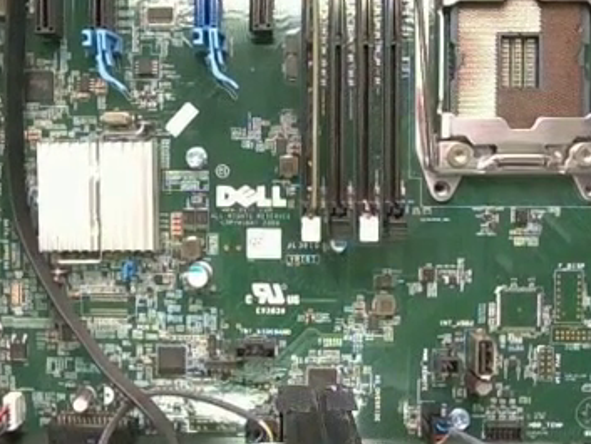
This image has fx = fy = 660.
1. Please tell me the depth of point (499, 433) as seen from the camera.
0.258 meters
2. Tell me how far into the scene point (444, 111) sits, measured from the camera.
0.250 meters
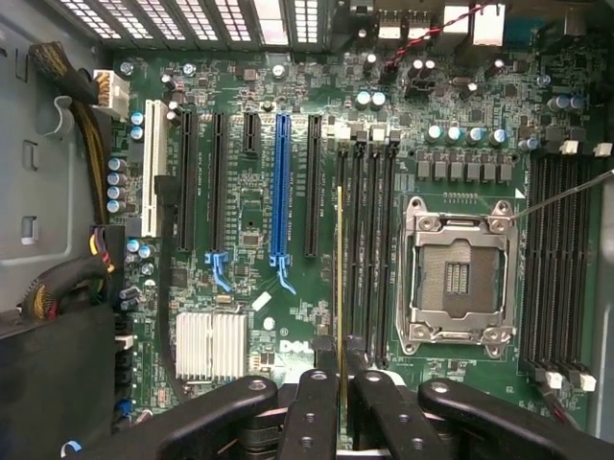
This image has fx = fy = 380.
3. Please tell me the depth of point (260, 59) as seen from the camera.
0.248 meters
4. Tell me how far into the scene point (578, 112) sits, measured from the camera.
0.242 meters
